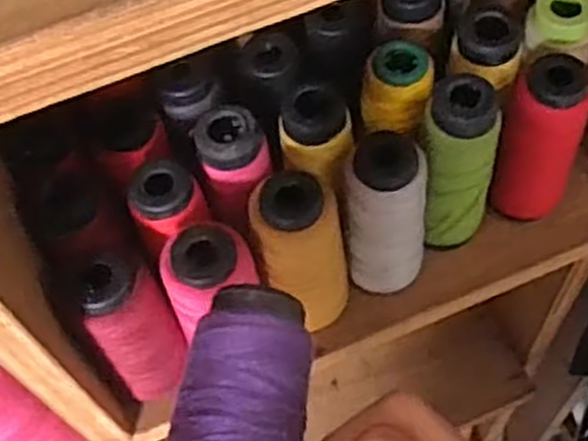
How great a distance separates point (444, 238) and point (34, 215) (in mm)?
225

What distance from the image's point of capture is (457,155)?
40.2 centimetres

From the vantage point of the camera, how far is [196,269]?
0.357 metres

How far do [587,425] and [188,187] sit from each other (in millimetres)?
479

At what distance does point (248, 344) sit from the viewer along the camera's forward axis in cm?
24.2

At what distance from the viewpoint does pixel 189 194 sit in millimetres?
380

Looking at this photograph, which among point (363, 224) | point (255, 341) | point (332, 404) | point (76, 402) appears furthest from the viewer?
point (332, 404)

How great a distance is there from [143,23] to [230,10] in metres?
0.023

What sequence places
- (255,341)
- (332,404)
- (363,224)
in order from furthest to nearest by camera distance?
1. (332,404)
2. (363,224)
3. (255,341)

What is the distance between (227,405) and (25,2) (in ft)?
0.400

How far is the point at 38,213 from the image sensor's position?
15.36 inches

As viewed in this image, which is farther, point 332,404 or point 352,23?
point 332,404

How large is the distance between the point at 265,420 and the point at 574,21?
283 mm

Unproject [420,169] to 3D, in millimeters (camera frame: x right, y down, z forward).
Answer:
(61, -25, 387)

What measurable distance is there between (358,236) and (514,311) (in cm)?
38.3

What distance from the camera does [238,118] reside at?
1.273 ft

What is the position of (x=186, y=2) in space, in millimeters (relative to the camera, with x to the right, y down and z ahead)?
(-27, -55, 205)

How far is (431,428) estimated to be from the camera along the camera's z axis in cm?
24.2

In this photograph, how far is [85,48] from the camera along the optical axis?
0.204 m

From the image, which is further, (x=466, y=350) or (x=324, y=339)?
(x=466, y=350)

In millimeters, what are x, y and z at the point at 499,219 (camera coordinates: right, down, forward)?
(121, 0, 472)

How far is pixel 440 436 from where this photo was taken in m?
0.241
